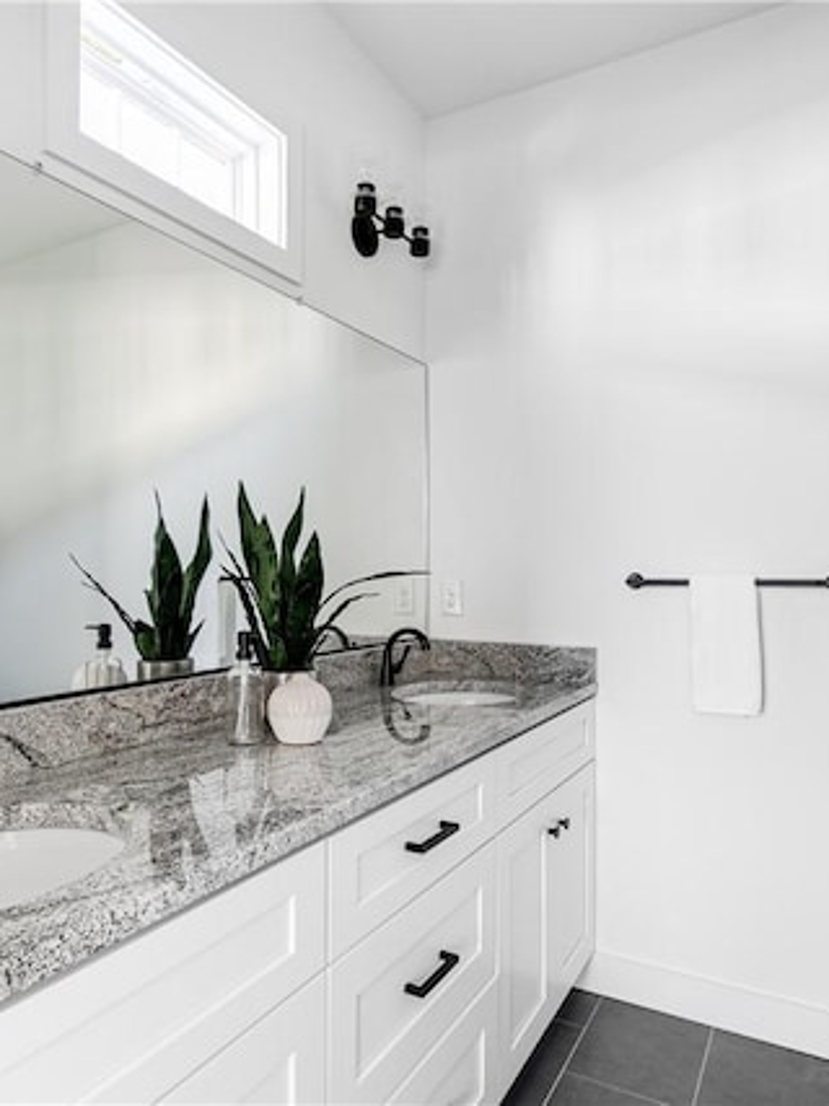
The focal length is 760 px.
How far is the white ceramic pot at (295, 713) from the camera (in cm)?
143.3
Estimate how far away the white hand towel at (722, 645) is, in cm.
197.3
